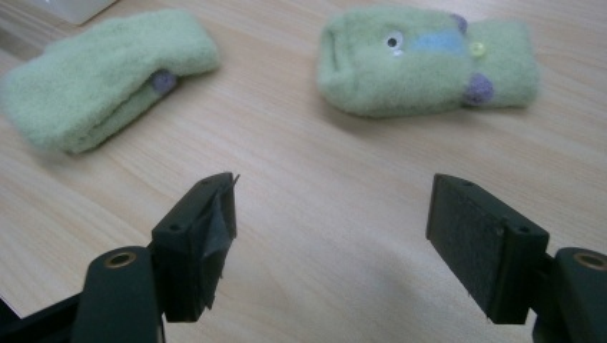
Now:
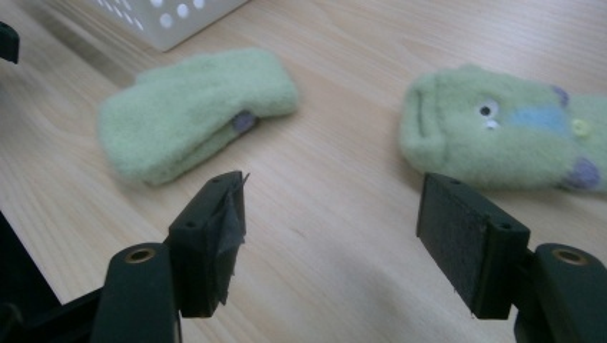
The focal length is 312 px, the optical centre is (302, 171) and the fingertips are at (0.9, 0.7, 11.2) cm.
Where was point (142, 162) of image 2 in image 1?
[55, 128]
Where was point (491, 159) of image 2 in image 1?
[395, 82]
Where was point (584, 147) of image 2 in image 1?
[482, 66]
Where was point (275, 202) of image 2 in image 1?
[201, 154]
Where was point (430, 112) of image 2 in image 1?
[342, 49]
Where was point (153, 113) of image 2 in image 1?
[63, 79]
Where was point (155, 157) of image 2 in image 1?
[69, 122]
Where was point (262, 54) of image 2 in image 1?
[178, 14]
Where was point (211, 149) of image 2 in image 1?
[132, 111]
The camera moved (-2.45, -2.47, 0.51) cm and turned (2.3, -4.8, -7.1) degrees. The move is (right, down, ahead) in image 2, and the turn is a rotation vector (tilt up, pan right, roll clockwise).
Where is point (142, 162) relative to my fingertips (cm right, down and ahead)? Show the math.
Same point in image 1: (55, 128)
Lens distortion: small
Corrected for the turn = (55, 128) rotated by (-2.3, 4.8, 7.1) degrees = (102, 116)
Disparity in y = 116 - 162 = -46 px
Pixels from centre = 116 - 171 = -55 px
Depth = (focal length * move down - pixels from centre * move ahead) / disparity = (312 * (-2.47) - (-55) * 0.51) / (-46) = (-770.64 - (-28.05)) / (-46) = -742.59 / (-46) = 16.1 cm
Right of the camera = (x - centre x) * depth / focal length = (142 - 302) * 16.1 / 312 = -8.3 cm
Down from the camera = (y - centre y) * depth / focal length = (162 - 171) * 16.1 / 312 = -0.5 cm
From the fingertips = (right, down, depth) - fingertips = (-8.3, -0.5, 16.1) - (0.9, 0.7, 11.2) = (-9.2, -1.2, 4.9) cm
Between the fingers? no
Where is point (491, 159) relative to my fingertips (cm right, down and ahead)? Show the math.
Same point in image 1: (395, 82)
Lens distortion: small
Corrected for the turn = (395, 82) rotated by (-2.3, 4.8, 7.1) degrees = (433, 107)
Disparity in x = 433 - 491 = -58 px
Pixels from centre = 433 - 302 = 131 px
Depth = (focal length * move right - pixels from centre * move ahead) / disparity = (312 * (-2.45) - 131 * 0.51) / (-58) = (-764.4 - 66.81) / (-58) = -831.21 / (-58) = 14.3 cm
Right of the camera = (x - centre x) * depth / focal length = (491 - 302) * 14.3 / 312 = 8.7 cm
Down from the camera = (y - centre y) * depth / focal length = (159 - 171) * 14.3 / 312 = -0.6 cm
From the fingertips = (right, down, depth) - fingertips = (8.7, -0.6, 14.3) - (0.9, 0.7, 11.2) = (7.8, -1.3, 3.1) cm
Between the fingers? no
